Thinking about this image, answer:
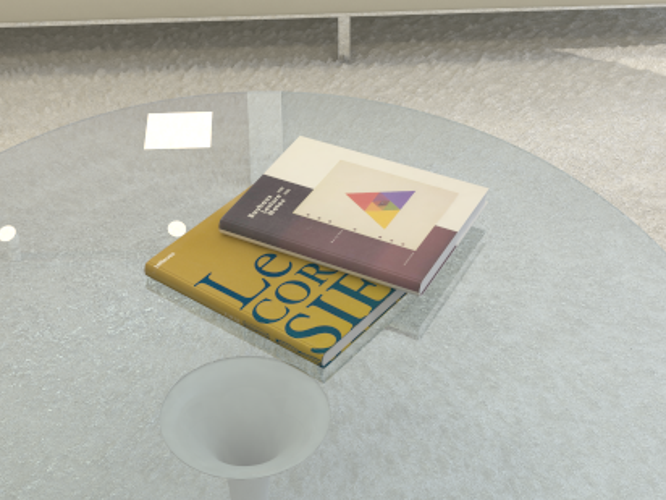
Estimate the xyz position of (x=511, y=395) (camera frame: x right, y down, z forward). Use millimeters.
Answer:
(230, 186, 1905)

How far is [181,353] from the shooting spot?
1967 mm

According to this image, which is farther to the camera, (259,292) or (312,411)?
(259,292)

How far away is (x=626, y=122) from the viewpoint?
3.14 meters

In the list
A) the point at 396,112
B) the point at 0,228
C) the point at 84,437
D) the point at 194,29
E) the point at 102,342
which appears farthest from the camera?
the point at 194,29

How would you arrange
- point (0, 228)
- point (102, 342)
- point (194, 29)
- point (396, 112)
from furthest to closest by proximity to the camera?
point (194, 29) → point (396, 112) → point (0, 228) → point (102, 342)

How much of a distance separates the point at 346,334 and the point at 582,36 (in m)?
1.72

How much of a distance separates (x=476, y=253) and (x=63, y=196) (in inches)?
25.7

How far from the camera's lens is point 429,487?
178cm

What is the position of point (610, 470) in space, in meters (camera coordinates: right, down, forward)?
(0.34, 0.26, 1.80)

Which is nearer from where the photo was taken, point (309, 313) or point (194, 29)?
point (309, 313)

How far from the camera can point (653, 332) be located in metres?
2.00

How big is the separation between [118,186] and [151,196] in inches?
2.4

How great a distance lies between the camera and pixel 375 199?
7.07ft

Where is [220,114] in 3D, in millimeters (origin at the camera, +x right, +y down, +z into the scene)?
(-193, -233, 2444)

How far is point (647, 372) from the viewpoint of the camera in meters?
1.94

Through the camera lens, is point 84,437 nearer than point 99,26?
Yes

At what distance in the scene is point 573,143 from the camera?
308cm

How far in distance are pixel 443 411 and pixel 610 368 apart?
0.78 ft

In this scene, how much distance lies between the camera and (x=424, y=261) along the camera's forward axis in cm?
204

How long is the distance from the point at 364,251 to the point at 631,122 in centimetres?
127

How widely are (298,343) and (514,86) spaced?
4.86 feet

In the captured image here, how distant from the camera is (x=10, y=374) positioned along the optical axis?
6.34 feet
